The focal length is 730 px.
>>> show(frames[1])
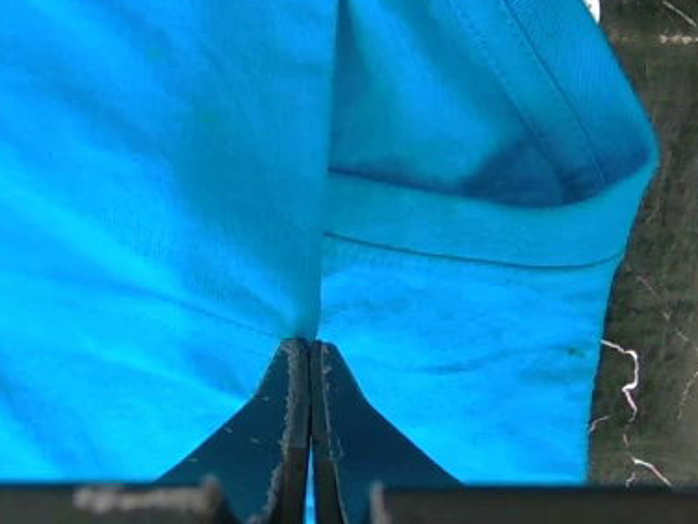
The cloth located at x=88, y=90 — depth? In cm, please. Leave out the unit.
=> 16.8
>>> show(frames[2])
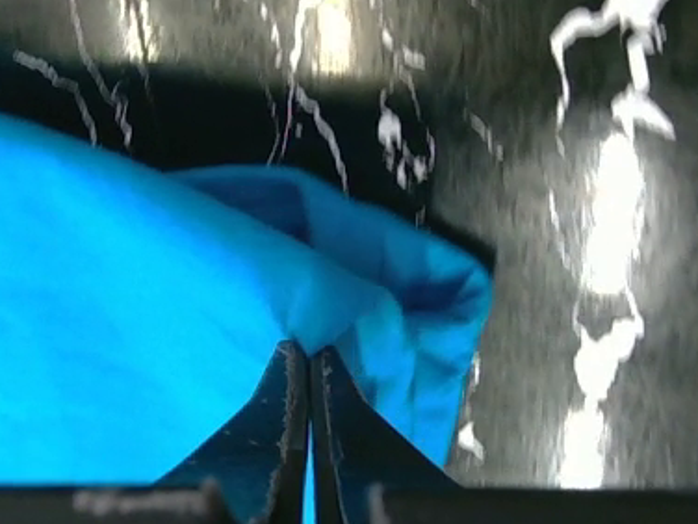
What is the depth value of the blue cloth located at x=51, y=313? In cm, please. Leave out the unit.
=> 21.7
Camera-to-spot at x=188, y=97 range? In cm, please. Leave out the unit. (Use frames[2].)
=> 19.6
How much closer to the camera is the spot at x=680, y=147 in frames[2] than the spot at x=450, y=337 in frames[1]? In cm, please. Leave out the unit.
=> 2.8
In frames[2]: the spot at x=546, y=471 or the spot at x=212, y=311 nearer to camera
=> spot at x=212, y=311
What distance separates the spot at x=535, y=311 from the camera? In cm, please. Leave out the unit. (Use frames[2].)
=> 19.8
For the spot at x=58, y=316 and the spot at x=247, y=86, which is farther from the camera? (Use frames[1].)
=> spot at x=58, y=316
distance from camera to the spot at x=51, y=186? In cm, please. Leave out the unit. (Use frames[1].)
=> 17.5
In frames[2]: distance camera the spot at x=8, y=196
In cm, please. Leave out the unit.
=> 19.2
